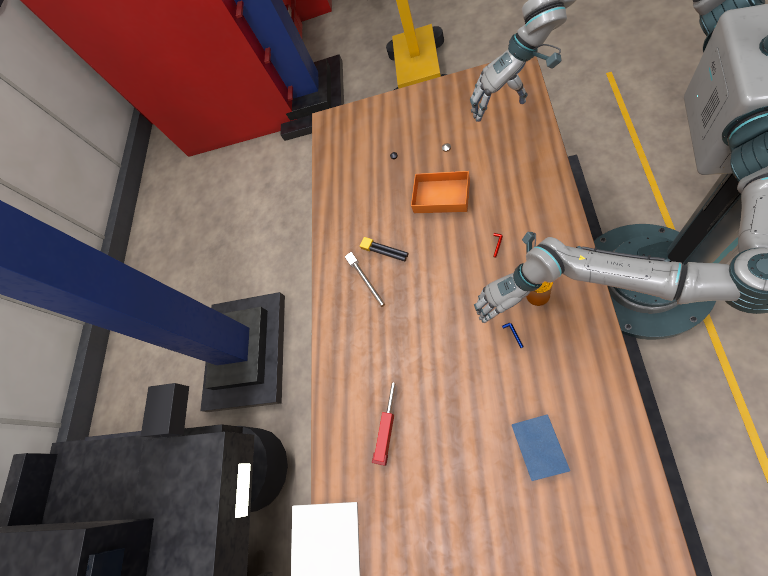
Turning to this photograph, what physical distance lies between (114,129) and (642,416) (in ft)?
11.829

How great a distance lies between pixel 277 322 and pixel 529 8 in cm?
182.3

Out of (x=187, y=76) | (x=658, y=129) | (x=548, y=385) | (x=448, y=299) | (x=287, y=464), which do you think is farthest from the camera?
(x=187, y=76)

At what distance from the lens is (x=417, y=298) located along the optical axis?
4.034 feet

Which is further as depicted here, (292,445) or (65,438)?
(65,438)

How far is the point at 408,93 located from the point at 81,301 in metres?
1.320

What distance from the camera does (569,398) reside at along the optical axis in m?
1.021

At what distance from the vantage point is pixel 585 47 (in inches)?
96.55

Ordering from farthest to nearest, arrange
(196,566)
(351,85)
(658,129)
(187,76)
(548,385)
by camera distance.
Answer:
(351,85)
(187,76)
(658,129)
(196,566)
(548,385)

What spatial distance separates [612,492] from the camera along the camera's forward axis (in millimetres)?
928

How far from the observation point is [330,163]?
59.90 inches

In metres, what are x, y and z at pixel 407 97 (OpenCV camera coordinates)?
(0.086, -0.698, 1.538)

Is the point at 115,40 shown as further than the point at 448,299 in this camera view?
Yes

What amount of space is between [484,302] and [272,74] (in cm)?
223.7

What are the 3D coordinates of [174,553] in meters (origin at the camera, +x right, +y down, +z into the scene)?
(-0.710, 0.900, 1.422)

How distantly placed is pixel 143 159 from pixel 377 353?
2926 millimetres

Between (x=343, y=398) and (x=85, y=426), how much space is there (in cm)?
205.4

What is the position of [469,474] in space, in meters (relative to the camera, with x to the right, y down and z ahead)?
(0.208, 0.453, 1.019)

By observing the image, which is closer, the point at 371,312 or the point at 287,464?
the point at 371,312

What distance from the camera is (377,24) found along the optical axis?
3.043 meters

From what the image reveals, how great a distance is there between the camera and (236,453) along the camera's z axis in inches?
62.27

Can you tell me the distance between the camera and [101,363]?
255.5cm

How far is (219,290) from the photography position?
2532 mm
